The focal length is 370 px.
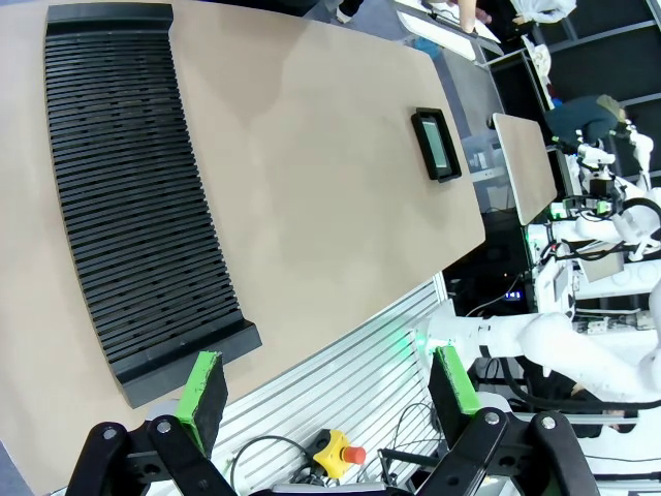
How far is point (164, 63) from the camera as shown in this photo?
420mm

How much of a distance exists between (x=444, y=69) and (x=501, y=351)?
309.0 centimetres

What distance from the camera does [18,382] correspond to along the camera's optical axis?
10.78 inches

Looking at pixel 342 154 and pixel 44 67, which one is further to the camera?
pixel 342 154

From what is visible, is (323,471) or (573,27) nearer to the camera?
(323,471)

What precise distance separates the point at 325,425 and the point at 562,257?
1.917m

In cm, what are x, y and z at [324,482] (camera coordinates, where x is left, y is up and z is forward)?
(1.1, -48.2, 69.1)

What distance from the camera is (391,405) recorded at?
909 mm

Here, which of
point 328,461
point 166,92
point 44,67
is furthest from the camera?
point 328,461

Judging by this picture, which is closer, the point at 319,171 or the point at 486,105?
the point at 319,171

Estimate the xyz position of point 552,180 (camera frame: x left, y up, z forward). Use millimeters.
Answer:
(-1671, 552, 2445)

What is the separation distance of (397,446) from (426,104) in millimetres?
921

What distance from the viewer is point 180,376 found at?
0.370m

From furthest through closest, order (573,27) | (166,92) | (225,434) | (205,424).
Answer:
(573,27) → (225,434) → (166,92) → (205,424)

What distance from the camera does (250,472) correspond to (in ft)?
1.987

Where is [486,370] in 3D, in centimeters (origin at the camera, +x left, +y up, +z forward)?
(-125.6, -93.4, 272.5)

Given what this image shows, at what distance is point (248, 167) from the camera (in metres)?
0.526

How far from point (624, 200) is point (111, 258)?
39.96 inches

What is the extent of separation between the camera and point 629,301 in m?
3.823

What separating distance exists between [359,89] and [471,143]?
5.160 ft

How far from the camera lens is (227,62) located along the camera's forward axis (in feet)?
1.696

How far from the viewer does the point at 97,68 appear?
1.162 feet

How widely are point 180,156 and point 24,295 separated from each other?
0.249 metres
